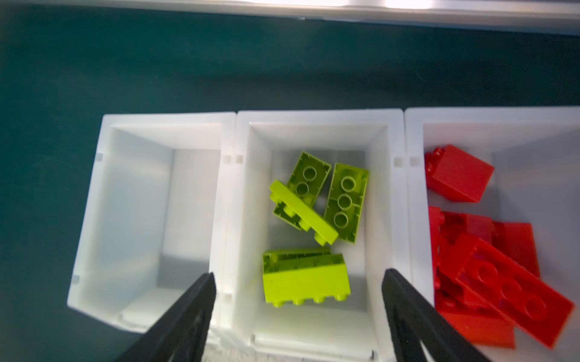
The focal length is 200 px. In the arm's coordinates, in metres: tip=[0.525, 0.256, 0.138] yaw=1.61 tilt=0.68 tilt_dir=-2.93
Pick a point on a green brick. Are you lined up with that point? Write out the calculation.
Green brick: pixel (299, 279)
Spot straight below the gripper: (307, 262)
Gap right in the picture ≈ -0.006 m
Gap up in the picture ≈ -0.012 m
Picture right, in the arm's axes = (cos(yaw), sin(yaw)) = (cos(1.61), sin(1.61)) = (-0.039, 0.999)
Picture up, in the arm's axes = (-sin(yaw), cos(yaw)) = (-0.999, -0.039)
Move = gap right × picture right + gap up × picture up = -0.006 × (-0.039, 0.999) + (-0.012) × (-0.999, -0.039) = (0.012, -0.006) m
Goal = tip + move = (0.525, 0.256) + (0.012, -0.006) = (0.537, 0.250) m
Distance to move = √(0.012² + (-0.006)²) = 0.013 m
Lined up (within 0.02 m)? 0.013 < 0.02, so yes
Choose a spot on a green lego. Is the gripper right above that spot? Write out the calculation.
Green lego: pixel (345, 200)
Spot straight below the gripper: (307, 262)
Gap right in the picture ≈ 0.034 m
Gap up in the picture ≈ 0.047 m
Picture right, in the arm's axes = (cos(yaw), sin(yaw)) = (cos(1.61), sin(1.61)) = (-0.039, 0.999)
Picture up, in the arm's axes = (-sin(yaw), cos(yaw)) = (-0.999, -0.039)
Move = gap right × picture right + gap up × picture up = 0.034 × (-0.039, 0.999) + 0.047 × (-0.999, -0.039) = (-0.048, 0.032) m
Goal = tip + move = (0.525, 0.256) + (-0.048, 0.032) = (0.477, 0.288) m
Distance to move = √((-0.048)² + 0.032²) = 0.058 m
Lined up (within 0.02 m)? 0.058 ≥ 0.02, so no
